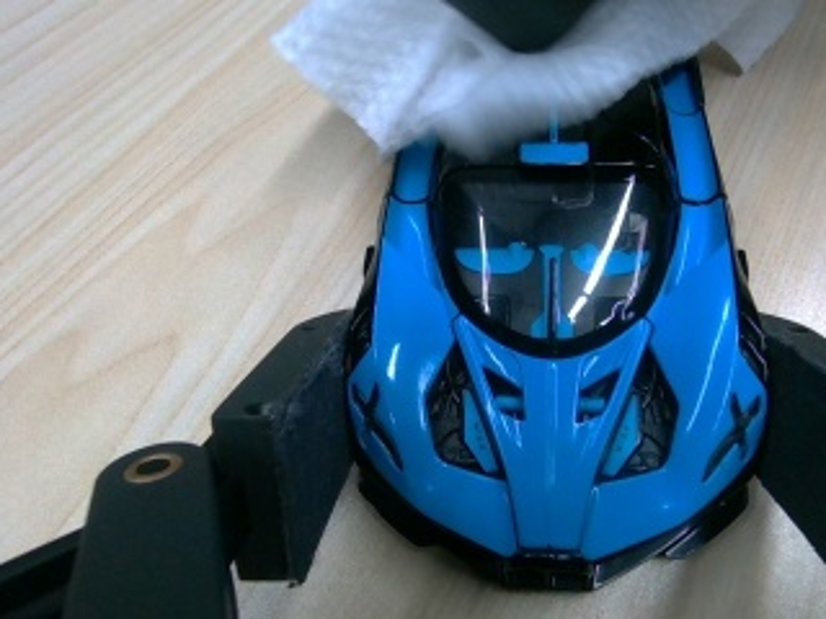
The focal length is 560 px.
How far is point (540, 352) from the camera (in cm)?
8.1
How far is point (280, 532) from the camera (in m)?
0.07
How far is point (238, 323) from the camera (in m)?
0.12
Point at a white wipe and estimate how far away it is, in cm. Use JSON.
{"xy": [398, 58], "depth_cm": 11.1}
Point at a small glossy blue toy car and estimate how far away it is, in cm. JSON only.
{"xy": [553, 367], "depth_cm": 7.9}
